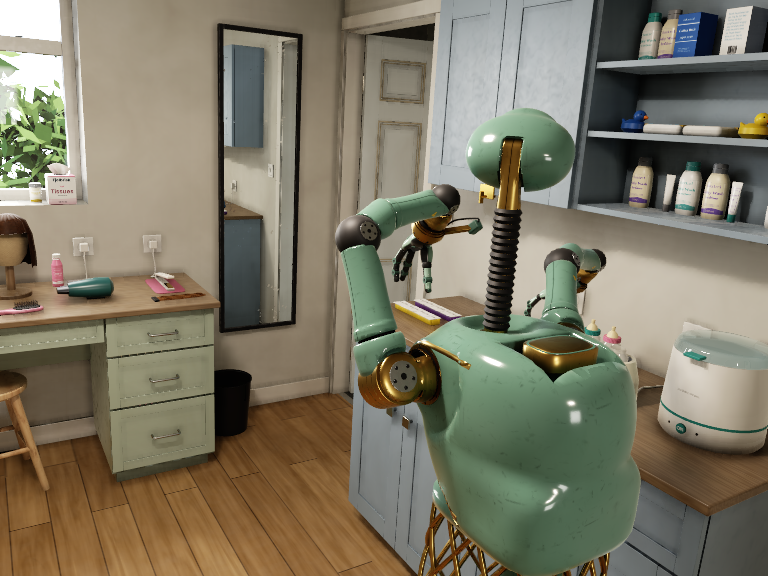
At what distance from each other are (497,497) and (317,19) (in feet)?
9.518

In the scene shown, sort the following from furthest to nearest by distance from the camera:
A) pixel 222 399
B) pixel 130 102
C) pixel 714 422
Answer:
pixel 222 399 → pixel 130 102 → pixel 714 422

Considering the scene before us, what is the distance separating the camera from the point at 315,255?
3.549 m

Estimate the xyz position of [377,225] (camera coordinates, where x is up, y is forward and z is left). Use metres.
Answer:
(0.099, 1.021, 0.010)

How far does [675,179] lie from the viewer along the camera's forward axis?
1788 millimetres

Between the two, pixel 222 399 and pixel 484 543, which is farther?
pixel 222 399

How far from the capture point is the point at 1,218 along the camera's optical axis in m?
2.523

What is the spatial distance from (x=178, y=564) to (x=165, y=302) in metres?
1.010

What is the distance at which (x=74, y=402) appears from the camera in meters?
3.070

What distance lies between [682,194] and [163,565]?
81.28 inches

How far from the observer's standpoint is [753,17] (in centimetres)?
150.9

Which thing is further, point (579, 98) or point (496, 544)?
point (579, 98)

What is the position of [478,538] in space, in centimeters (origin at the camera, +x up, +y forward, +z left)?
(-36.1, 93.3, -13.6)

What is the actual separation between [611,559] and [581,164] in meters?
1.027

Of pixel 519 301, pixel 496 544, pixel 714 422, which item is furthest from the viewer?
pixel 519 301

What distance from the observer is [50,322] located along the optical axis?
2.395 metres

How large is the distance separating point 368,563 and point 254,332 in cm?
150.0

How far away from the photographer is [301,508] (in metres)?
2.651

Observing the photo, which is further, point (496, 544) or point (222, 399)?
point (222, 399)

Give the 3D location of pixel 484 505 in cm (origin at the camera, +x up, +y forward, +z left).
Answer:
(-30.6, 91.0, -14.1)

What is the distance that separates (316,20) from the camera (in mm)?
3235

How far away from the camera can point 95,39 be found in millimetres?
2754

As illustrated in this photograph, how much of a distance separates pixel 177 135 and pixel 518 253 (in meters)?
1.704
